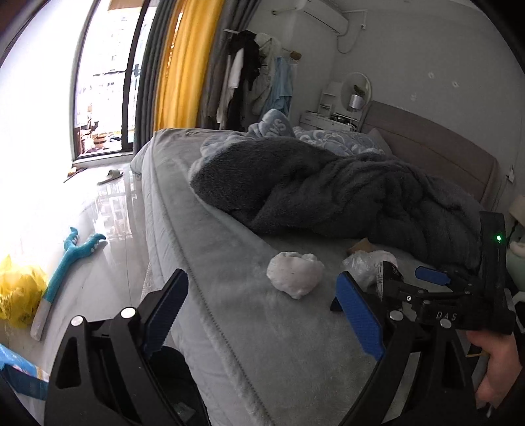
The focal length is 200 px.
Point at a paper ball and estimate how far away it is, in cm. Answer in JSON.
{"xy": [295, 274], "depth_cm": 22.2}
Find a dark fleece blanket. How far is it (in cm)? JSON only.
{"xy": [328, 193], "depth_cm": 34.2}
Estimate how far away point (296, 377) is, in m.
0.145
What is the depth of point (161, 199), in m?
0.409
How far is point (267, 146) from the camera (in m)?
0.336
